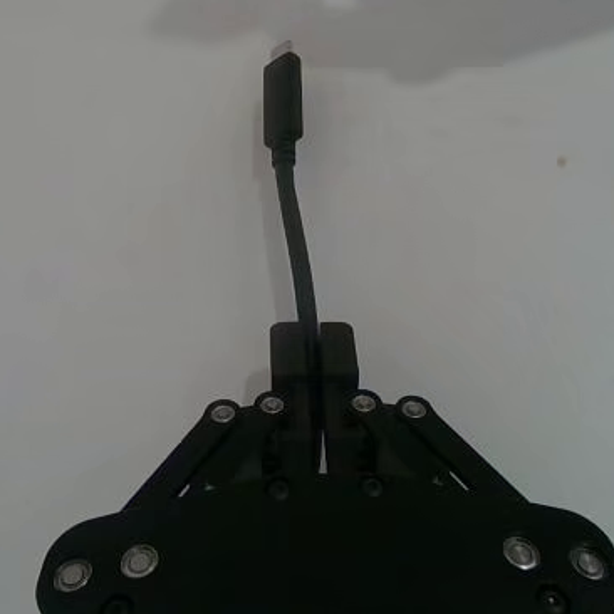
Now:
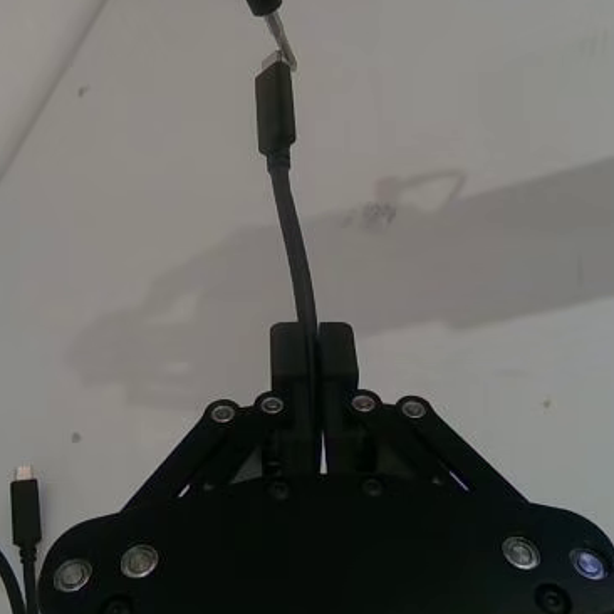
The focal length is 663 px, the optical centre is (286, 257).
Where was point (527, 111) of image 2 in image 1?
out of view
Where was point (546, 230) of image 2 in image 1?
out of view
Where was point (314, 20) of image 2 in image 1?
out of view
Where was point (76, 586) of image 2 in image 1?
on the gripper
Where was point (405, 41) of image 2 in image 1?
out of view
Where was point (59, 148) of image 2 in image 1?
out of view
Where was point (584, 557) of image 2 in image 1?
on the gripper
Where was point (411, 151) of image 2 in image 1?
out of view
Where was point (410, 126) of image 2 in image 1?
out of view
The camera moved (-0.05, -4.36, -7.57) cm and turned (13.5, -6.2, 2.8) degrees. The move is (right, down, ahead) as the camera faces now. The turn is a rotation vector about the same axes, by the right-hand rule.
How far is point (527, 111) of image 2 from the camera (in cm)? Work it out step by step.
Match in image 1: out of view, so can't triangulate
Depth ≈ 33.2 cm
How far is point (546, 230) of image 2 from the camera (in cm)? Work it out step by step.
Match in image 1: out of view, so can't triangulate
Depth ≈ 29.1 cm
